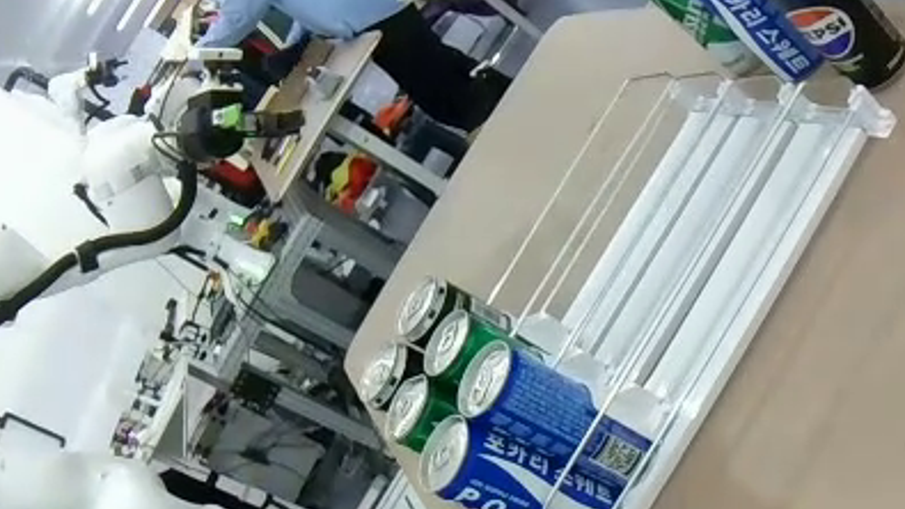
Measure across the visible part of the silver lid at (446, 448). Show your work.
Actual span ≈ 4.7 cm
Endpoints: (428, 486), (462, 418)
Span in the image = √((462 − 428)² + (486 − 418)²) = 76 px
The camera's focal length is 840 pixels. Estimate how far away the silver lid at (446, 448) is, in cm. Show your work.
Distance from the camera = focal length × actual span ÷ span in the image = 840 × 4.7 ÷ 76 = 51.9 cm
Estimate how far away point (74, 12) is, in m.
4.489
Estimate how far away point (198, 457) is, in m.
3.133
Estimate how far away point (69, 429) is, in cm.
255.8
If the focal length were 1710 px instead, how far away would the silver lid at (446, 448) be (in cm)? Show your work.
Distance from the camera = focal length × actual span ÷ span in the image = 1710 × 4.7 ÷ 76 = 105.8 cm
